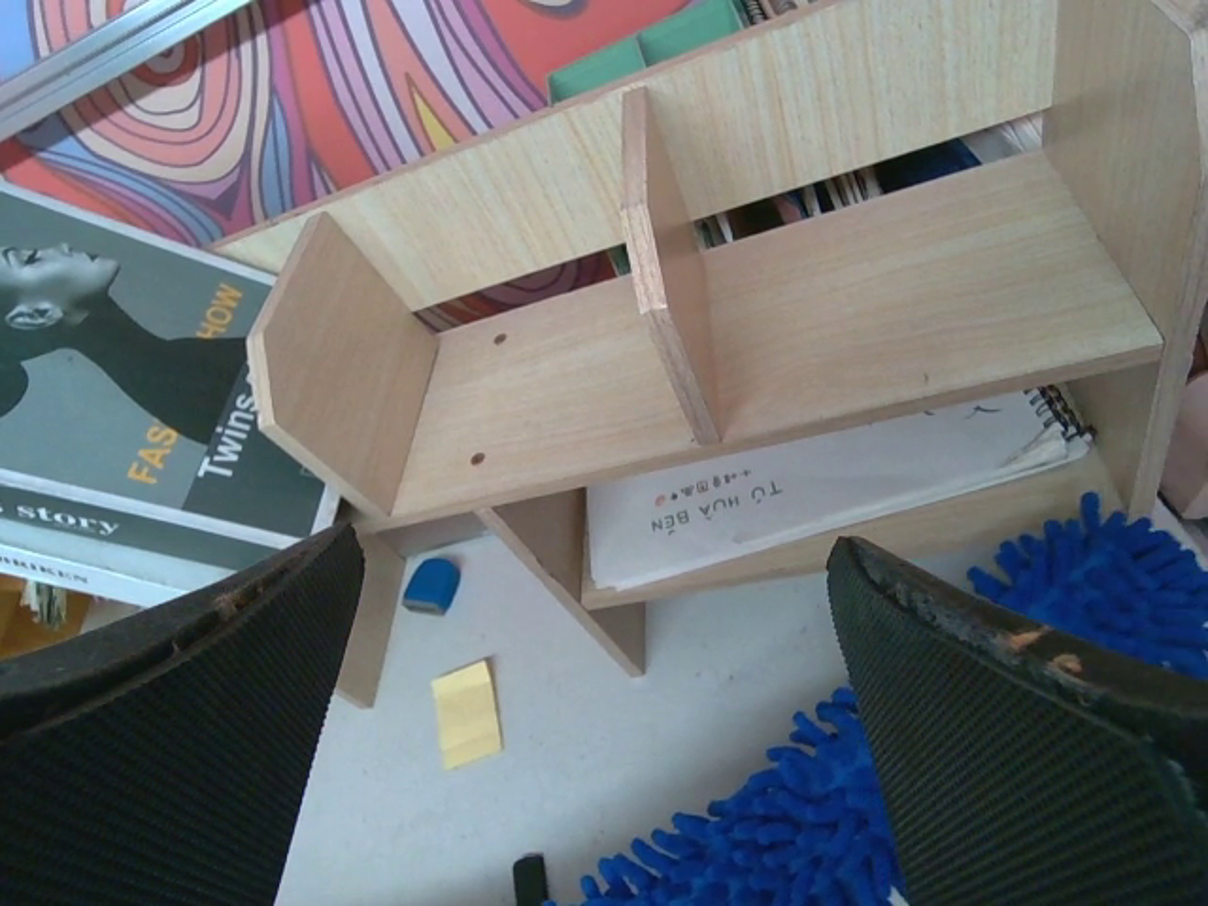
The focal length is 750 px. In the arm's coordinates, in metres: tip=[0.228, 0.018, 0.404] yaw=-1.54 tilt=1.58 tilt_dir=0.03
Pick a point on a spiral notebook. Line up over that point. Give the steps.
Spiral notebook: pixel (665, 523)
Spot straight below the gripper: (808, 830)
Offset right in the picture ≈ -0.064 m
Offset up in the picture ≈ 0.194 m
Picture right, in the arm's axes = (cos(yaw), sin(yaw)) = (cos(-1.54), sin(-1.54)) = (0.031, -1.000)
Picture up, in the arm's axes = (-sin(yaw), cos(yaw)) = (1.000, 0.031)
Move = offset right × picture right + offset up × picture up = -0.064 × (0.031, -1.000) + 0.194 × (1.000, 0.031) = (0.192, 0.070) m
Target = tip + move = (0.228, 0.018) + (0.192, 0.070) = (0.420, 0.088) m
Length of the move = √(0.192² + 0.070²) = 0.204 m
Already lined up (within 0.02 m)? 0.204 ≥ 0.02, so no
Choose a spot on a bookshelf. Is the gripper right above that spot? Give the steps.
Bookshelf: pixel (1046, 265)
Spot straight below the gripper: (808, 830)
Offset right in the picture ≈ 0.157 m
Offset up in the picture ≈ 0.202 m
Picture right, in the arm's axes = (cos(yaw), sin(yaw)) = (cos(-1.54), sin(-1.54)) = (0.031, -1.000)
Picture up, in the arm's axes = (-sin(yaw), cos(yaw)) = (1.000, 0.031)
Move = offset right × picture right + offset up × picture up = 0.157 × (0.031, -1.000) + 0.202 × (1.000, 0.031) = (0.207, -0.151) m
Target = tip + move = (0.228, 0.018) + (0.207, -0.151) = (0.435, -0.133) m
Length of the move = √(0.207² + (-0.151)²) = 0.256 m
Lined up (within 0.02 m)? 0.256 ≥ 0.02, so no
